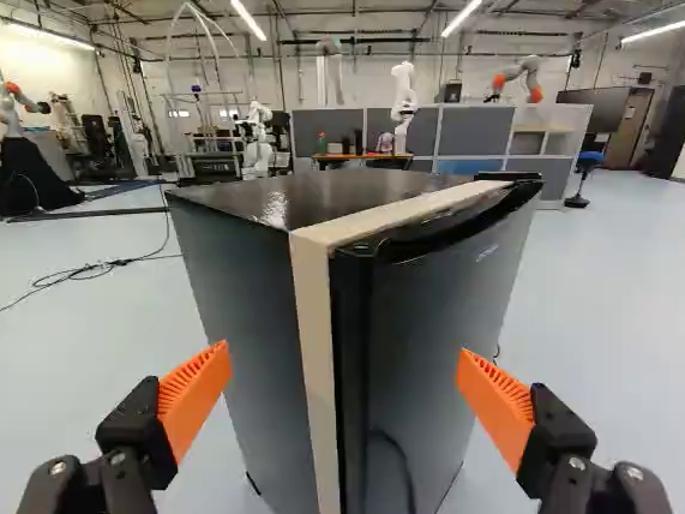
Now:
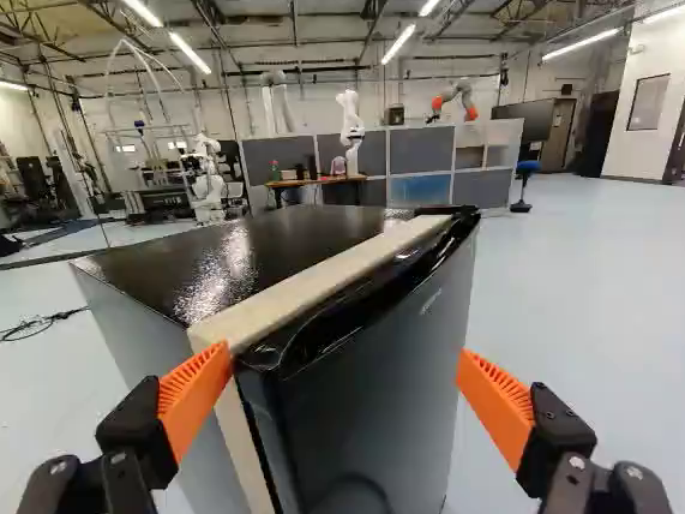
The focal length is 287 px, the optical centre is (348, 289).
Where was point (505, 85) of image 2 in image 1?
[576, 68]
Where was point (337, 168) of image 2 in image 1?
[384, 145]
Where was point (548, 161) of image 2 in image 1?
[614, 156]
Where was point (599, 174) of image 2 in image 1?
[669, 176]
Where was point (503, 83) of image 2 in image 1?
[574, 65]
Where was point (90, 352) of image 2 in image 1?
[145, 297]
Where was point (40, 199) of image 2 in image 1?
[101, 157]
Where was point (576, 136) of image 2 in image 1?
[649, 131]
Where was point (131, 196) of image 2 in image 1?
[183, 160]
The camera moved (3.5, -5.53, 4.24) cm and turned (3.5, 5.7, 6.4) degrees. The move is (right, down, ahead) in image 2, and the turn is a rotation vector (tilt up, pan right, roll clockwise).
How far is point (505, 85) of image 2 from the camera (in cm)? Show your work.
Match in image 1: (576, 68)
Lens distortion: too large to triangulate
Estimated depth ≈ 768.0 cm
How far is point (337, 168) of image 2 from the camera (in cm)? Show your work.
Match in image 1: (384, 145)
Lens distortion: small
With the camera's turn undone = (384, 145) rotated by (-3.5, -5.7, -6.4) degrees = (340, 165)
Disparity in x = 340 - 337 = 3 px, too small to triangulate
Estimated depth ≈ 324.3 cm
